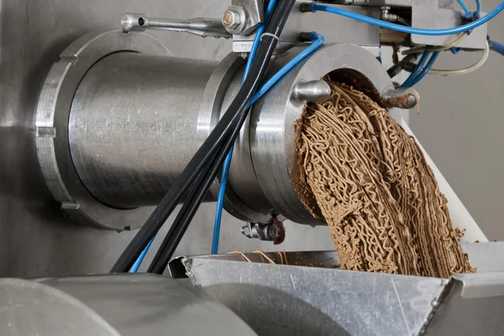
The metal flange ring near (59, 128) has a width of 0.27 m.
The depth of the black rubber hose near (191, 207) is 1.48 m.
The direct distance between the metal flange ring near (59, 128) and the black rubber hose near (191, 207) works out to 0.32 m.
